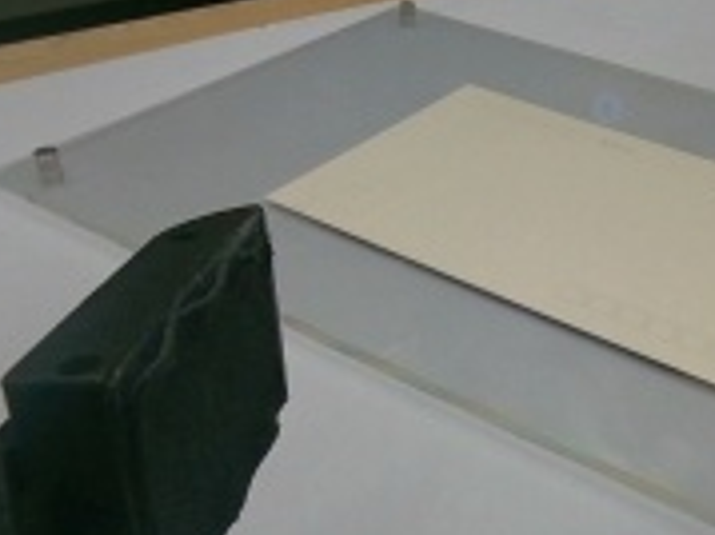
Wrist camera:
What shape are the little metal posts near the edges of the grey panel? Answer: They are short cylinders.
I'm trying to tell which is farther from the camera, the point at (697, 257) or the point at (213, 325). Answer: The point at (697, 257)
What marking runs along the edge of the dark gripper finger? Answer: A lighter, wavy, jagged line.
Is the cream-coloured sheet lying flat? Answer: Yes, it is.
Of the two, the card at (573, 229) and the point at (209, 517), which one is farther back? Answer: The card at (573, 229)
